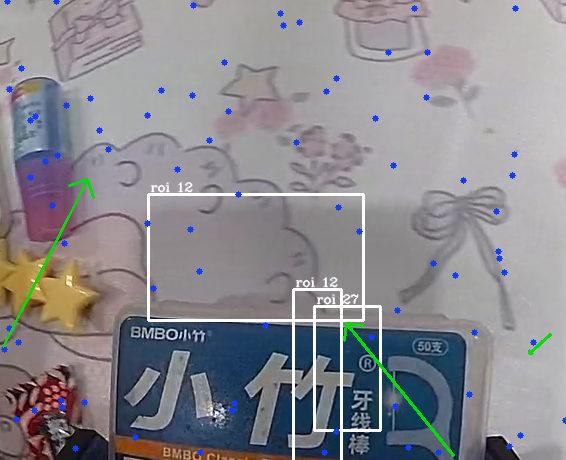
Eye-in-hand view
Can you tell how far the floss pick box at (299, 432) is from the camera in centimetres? 9.7
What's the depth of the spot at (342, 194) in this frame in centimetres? 15.8
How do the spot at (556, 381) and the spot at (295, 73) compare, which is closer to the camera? spot at (556, 381)
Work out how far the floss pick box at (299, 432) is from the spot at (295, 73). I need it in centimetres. 11.7
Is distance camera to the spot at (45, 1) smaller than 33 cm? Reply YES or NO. YES
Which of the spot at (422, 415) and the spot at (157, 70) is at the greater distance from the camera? spot at (157, 70)
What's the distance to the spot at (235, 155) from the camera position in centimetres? 16.4
